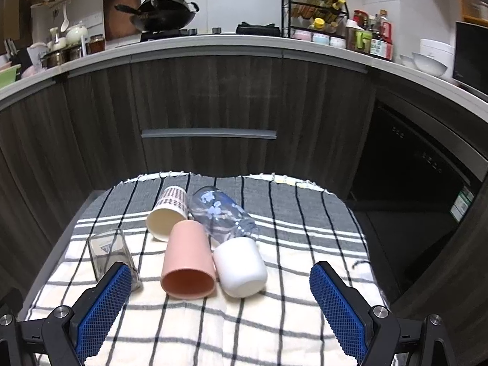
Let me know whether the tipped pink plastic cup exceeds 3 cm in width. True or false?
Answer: true
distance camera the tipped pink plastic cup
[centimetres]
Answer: 27.7 cm
